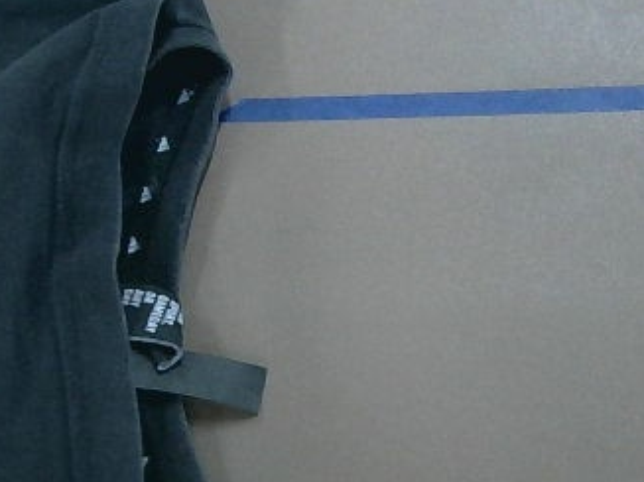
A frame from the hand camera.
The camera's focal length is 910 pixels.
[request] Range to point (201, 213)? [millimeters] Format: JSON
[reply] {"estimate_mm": 338}
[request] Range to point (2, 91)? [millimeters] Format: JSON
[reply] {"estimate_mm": 331}
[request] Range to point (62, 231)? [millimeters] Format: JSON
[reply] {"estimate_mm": 323}
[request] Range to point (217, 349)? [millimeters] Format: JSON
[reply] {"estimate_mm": 318}
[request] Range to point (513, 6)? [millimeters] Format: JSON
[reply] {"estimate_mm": 352}
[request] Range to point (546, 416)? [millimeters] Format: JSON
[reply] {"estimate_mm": 292}
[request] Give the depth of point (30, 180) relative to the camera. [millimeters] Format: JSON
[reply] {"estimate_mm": 326}
